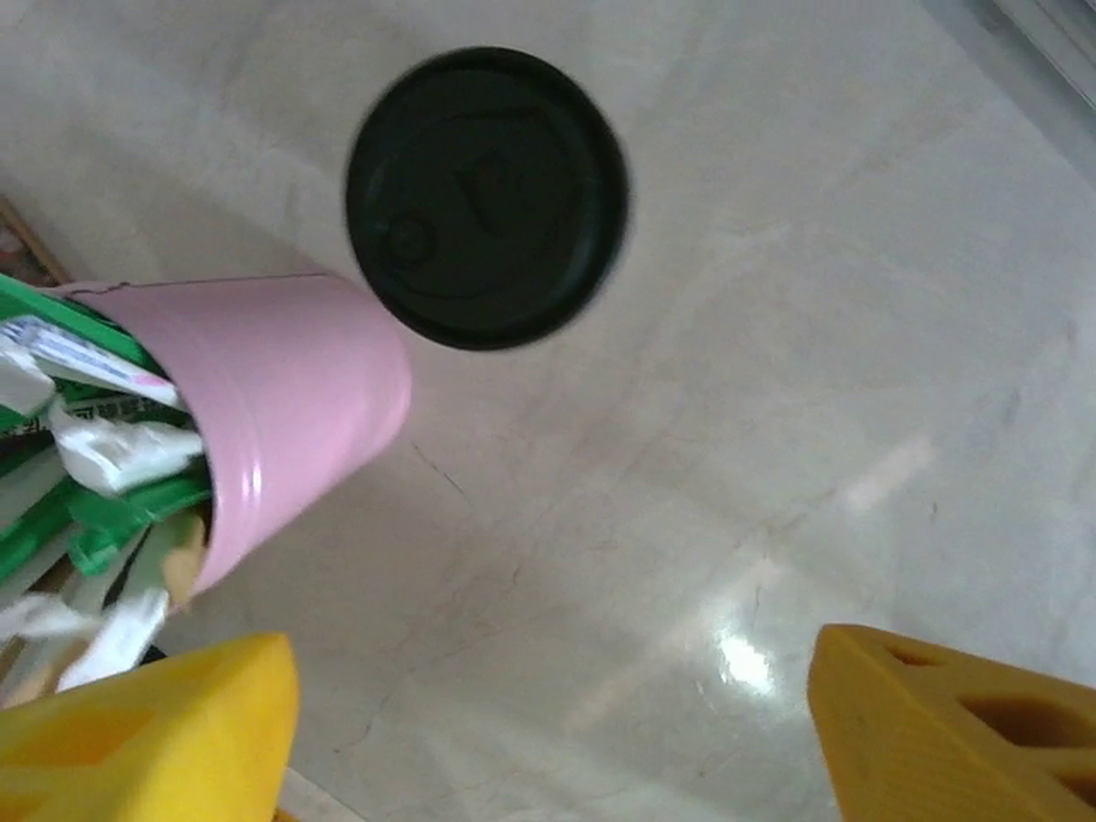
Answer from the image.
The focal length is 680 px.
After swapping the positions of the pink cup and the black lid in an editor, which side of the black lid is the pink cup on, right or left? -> right
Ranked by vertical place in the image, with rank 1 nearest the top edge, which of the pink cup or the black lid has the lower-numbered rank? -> the black lid
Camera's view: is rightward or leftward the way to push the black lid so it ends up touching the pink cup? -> leftward
